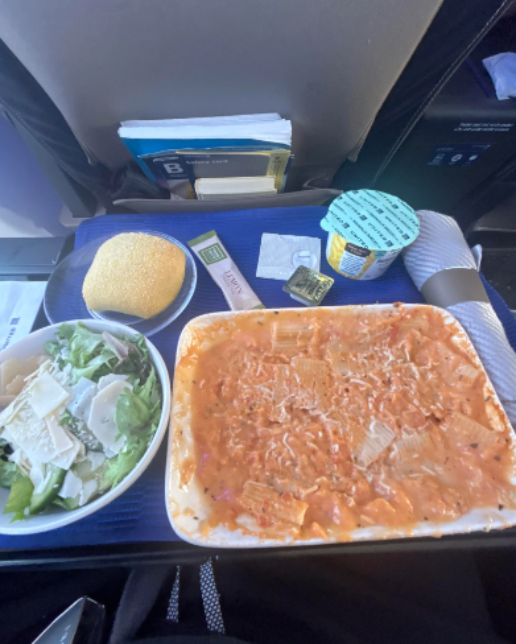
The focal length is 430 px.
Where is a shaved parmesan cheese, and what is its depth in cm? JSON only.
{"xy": [107, 416], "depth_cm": 29.6}
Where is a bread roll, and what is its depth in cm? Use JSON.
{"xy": [135, 275], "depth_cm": 37.4}
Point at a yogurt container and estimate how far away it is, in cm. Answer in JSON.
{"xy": [367, 232], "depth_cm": 37.2}
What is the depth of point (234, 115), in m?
0.41
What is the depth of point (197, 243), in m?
0.44
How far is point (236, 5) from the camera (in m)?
0.33
